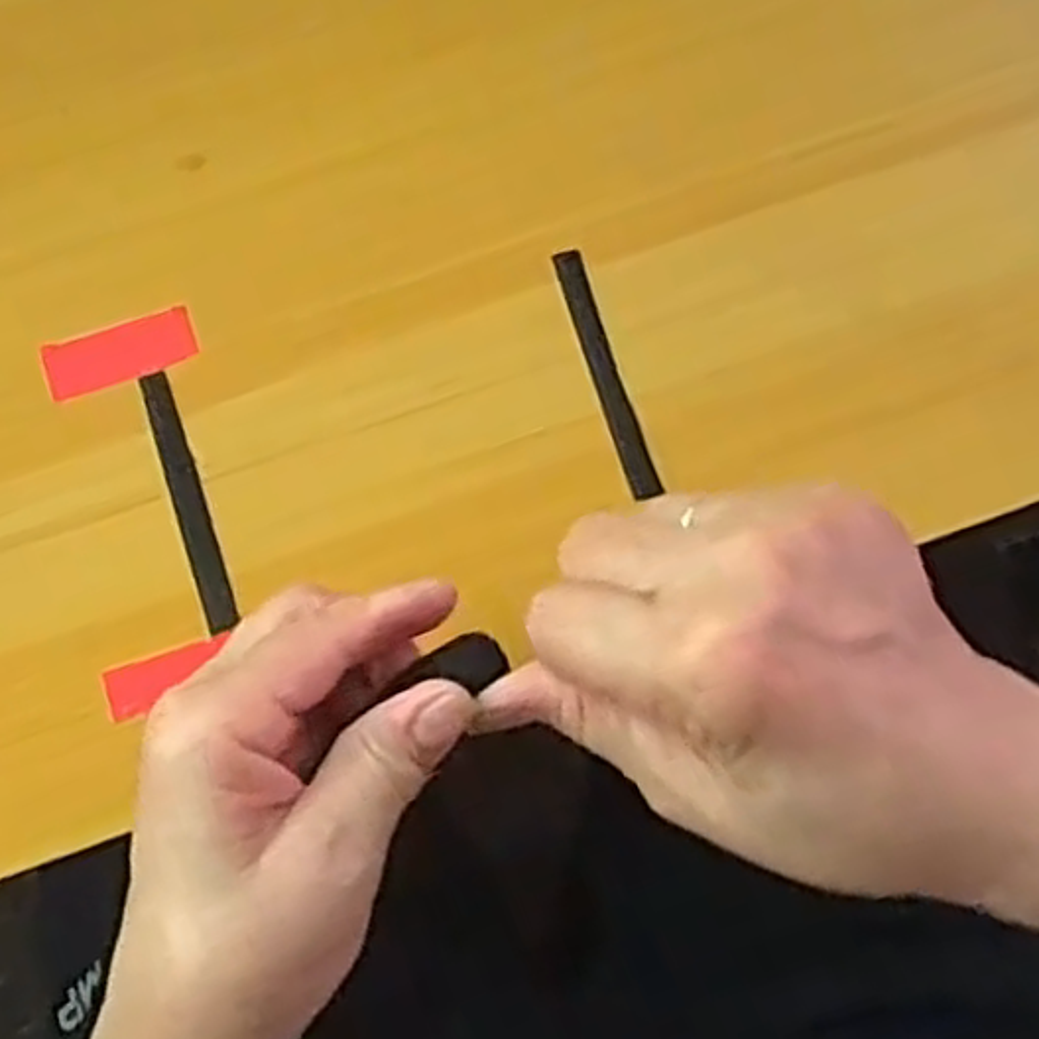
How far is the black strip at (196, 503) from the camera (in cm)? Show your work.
Endpoints: (152, 373), (226, 634)
Physical span ~ 8.5 cm
Span in the image = sqrt((226 - 152)**2 + (634 - 373)**2) = 271 px
Focal length ~ 1240 px
Distance from the camera = focal length * physical span / span in the image = 1240 * 8.5 / 271 = 38.9 cm
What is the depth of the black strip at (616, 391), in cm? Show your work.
Endpoints: (561, 252), (651, 500)
Physical span ~ 8.4 cm
Span in the image = sqrt((651 - 561)**2 + (500 - 252)**2) = 264 px
Distance from the camera = focal length * physical span / span in the image = 1240 * 8.4 / 264 = 39.5 cm
